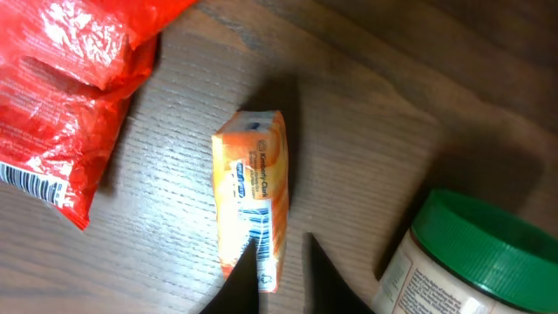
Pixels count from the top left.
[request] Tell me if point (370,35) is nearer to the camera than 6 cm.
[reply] no
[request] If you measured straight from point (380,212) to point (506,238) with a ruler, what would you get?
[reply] 6.5 cm
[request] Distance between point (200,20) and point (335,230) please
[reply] 14.2 cm
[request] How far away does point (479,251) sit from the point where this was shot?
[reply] 11.9 cm
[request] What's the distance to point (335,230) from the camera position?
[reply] 17.9 cm
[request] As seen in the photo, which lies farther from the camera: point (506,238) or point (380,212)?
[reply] point (380,212)
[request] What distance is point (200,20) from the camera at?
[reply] 13.8 cm
